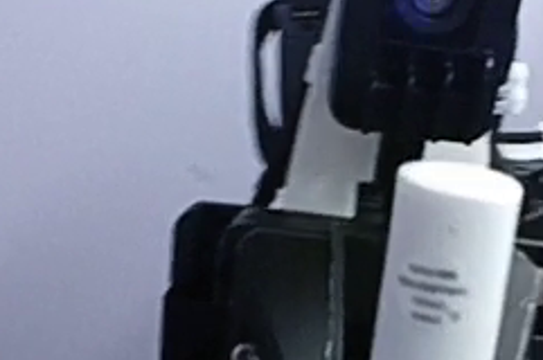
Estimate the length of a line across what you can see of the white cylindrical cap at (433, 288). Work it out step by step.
Actual size ≈ 1.5 cm
Edge pixels: (381, 281), (503, 299)
Apparent size = √((503 − 381)² + (299 − 281)²) = 123 px
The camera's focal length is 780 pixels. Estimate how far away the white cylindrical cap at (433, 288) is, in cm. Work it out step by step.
Distance = focal length × actual size / apparent size = 780 × 1.5 / 123 = 9.5 cm
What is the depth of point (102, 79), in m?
0.633
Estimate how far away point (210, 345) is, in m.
0.182
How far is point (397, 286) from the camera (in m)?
0.095
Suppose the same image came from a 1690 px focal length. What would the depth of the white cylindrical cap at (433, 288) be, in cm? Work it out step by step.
Distance = focal length × actual size / apparent size = 1690 × 1.5 / 123 = 20.6 cm
